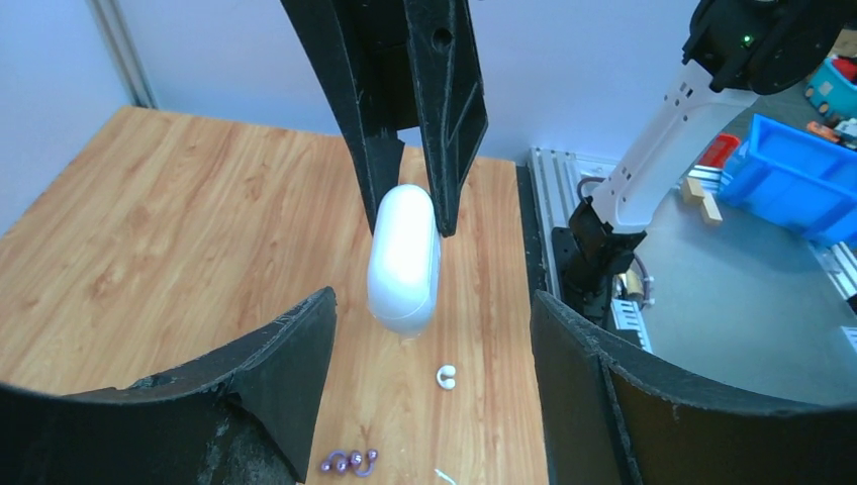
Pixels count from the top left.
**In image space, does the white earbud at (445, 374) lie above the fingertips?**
No.

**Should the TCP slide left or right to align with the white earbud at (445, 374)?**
Going by the photo, right.

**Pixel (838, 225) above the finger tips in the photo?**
Yes.

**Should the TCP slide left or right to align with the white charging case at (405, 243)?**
Going by the photo, left.

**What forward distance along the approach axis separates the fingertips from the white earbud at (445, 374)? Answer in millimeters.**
Roughly 133 mm ahead of the tips.

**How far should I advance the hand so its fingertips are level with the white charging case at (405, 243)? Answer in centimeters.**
That'd be 2.4 cm.

